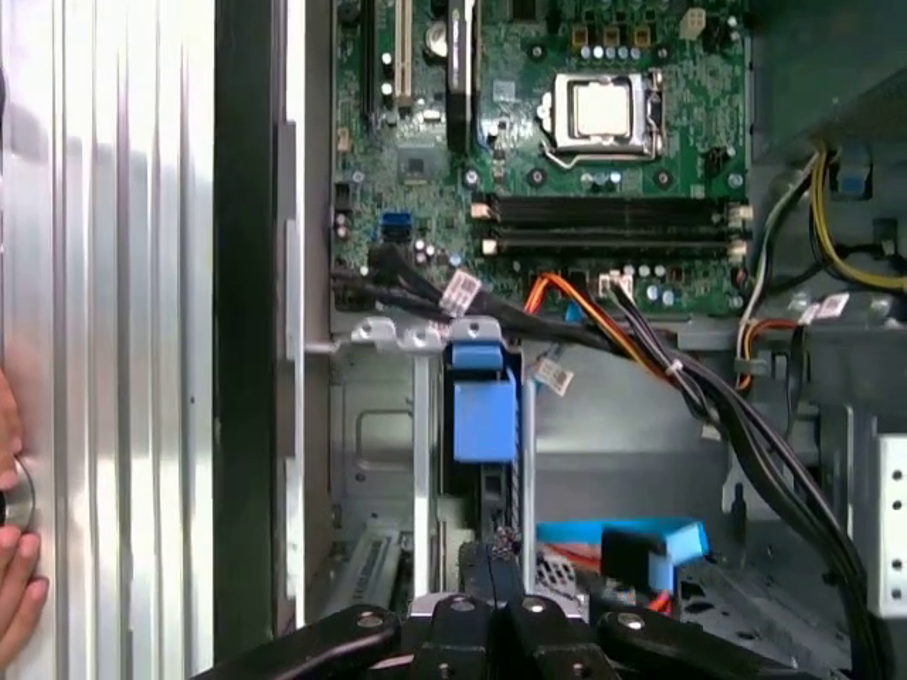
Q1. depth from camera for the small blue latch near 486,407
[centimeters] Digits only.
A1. 19.0

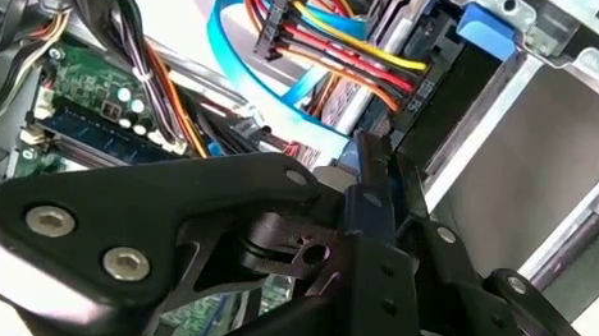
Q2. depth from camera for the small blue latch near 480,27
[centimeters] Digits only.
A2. 14.1

